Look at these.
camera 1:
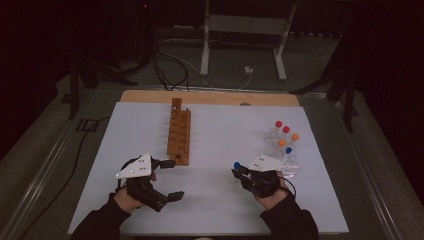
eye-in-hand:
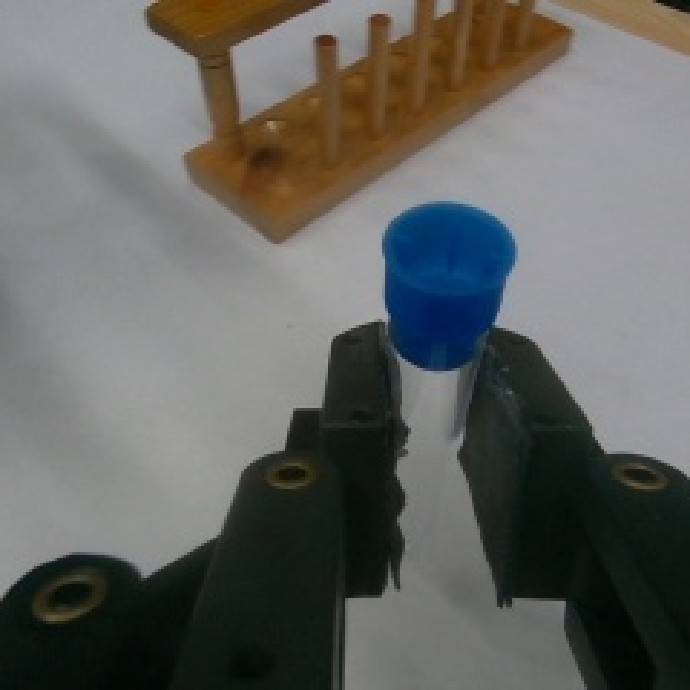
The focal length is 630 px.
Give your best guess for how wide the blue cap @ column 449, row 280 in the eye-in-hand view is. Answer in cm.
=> ~1.2 cm.
